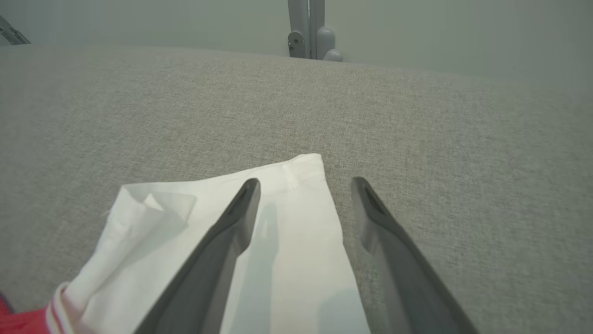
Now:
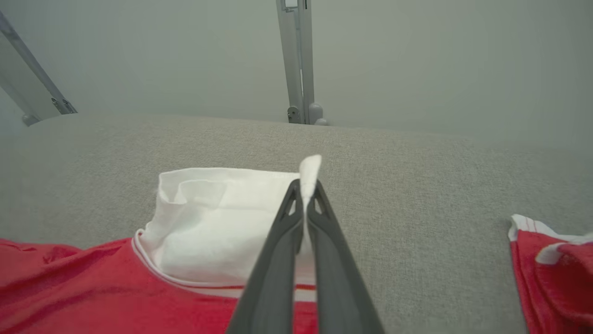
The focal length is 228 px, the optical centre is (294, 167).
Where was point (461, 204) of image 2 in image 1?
out of view
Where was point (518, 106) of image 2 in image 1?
out of view
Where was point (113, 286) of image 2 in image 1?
out of view
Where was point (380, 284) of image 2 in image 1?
out of view
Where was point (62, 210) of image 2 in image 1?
out of view
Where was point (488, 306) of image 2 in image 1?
out of view
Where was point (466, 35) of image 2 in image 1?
out of view
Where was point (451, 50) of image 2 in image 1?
out of view
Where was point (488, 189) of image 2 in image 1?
out of view
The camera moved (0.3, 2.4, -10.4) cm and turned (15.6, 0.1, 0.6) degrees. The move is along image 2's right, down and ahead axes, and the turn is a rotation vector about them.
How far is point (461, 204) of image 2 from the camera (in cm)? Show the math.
Match in image 1: out of view, so can't triangulate
Depth by eye ≈ 19.5 cm
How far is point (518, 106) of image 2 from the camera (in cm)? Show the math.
Match in image 1: out of view, so can't triangulate
Depth by eye ≈ 44.1 cm
